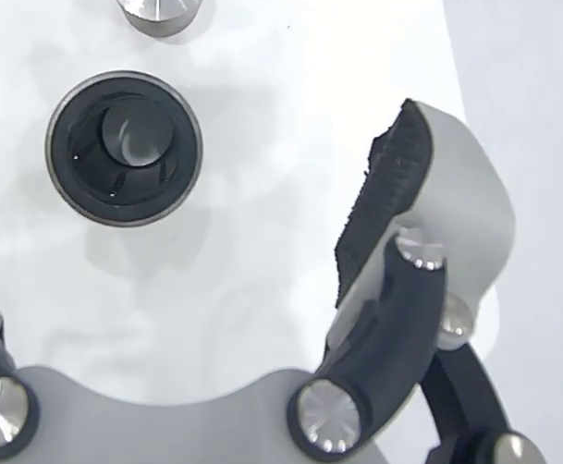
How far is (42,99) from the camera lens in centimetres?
18.0

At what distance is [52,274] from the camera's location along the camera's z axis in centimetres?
20.5

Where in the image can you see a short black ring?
[126,158]

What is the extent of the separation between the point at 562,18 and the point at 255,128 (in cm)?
90.0

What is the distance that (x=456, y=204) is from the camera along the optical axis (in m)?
0.093

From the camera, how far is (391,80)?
21.4 centimetres

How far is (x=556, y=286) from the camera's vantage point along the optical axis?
0.980m

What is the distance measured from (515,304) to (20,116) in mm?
984

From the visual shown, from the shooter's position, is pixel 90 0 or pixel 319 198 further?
pixel 319 198

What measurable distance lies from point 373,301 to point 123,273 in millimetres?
157

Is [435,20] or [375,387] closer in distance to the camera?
[375,387]

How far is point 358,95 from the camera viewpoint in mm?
213

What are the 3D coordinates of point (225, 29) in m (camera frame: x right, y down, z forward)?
(-0.025, -0.092, 0.189)

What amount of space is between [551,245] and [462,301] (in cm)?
98.1

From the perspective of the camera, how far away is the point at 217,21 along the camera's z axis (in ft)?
0.613

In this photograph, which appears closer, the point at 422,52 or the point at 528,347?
the point at 422,52

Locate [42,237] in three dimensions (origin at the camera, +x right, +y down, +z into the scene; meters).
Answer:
(-0.113, 0.006, 0.199)

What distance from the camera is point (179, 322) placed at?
22.6 centimetres
